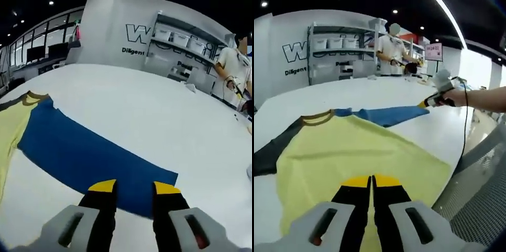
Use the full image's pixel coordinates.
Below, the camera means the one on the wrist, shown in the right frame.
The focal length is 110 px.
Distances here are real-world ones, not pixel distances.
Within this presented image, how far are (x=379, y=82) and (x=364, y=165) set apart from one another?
0.92 meters

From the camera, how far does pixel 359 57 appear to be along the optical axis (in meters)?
2.71

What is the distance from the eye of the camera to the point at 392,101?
22.27 inches

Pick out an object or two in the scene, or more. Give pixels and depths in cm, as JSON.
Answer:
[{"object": "shirt", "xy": [355, 152], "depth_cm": 25.1}, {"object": "table", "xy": [355, 92], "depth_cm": 68.1}]

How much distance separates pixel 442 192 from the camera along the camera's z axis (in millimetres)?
174

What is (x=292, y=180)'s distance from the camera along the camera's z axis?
5.94 inches

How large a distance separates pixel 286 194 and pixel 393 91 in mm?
791

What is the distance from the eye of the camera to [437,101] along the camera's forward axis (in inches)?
14.84

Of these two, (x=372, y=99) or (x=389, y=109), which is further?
(x=372, y=99)

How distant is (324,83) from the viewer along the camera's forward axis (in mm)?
950

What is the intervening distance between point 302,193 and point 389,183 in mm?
170

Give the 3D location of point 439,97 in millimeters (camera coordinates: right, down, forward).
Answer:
(221, -104, 363)

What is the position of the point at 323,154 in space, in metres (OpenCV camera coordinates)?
(-0.130, 0.067, 0.229)

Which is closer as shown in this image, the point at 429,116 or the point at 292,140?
the point at 292,140

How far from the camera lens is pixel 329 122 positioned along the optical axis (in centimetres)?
34.5

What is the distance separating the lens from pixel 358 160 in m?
0.23

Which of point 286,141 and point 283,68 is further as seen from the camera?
point 283,68

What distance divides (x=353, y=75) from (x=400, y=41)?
120.9 cm
